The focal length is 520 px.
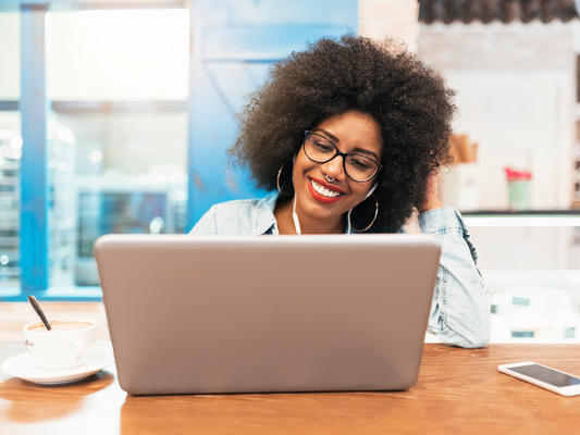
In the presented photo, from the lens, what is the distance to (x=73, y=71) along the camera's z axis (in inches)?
192

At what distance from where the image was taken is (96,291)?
301 centimetres

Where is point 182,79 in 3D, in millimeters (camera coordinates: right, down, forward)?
(-1020, -1303, 4901)

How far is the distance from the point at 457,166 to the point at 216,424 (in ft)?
7.25

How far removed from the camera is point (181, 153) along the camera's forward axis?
580 centimetres

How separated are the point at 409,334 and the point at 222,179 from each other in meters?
2.12

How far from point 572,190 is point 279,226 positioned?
14.0 feet

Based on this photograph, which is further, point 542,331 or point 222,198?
point 222,198

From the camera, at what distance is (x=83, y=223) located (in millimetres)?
5171

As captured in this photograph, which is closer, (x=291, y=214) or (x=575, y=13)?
(x=291, y=214)

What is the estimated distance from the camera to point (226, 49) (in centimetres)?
269

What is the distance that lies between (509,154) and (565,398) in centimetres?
447

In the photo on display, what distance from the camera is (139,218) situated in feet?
16.8

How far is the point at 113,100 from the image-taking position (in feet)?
17.7

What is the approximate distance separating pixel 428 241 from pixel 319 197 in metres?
0.74

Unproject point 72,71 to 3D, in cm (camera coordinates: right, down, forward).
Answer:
(-206, -139, 489)

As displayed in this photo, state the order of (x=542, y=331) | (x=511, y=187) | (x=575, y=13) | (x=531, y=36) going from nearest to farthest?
(x=542, y=331), (x=511, y=187), (x=575, y=13), (x=531, y=36)

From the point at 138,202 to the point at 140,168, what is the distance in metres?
0.81

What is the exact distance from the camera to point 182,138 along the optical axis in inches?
224

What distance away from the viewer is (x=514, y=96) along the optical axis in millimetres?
4810

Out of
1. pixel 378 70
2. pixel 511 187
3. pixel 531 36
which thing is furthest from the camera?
pixel 531 36

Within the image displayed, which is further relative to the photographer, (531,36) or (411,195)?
(531,36)

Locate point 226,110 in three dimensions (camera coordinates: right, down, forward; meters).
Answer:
(-0.33, -0.56, 2.71)
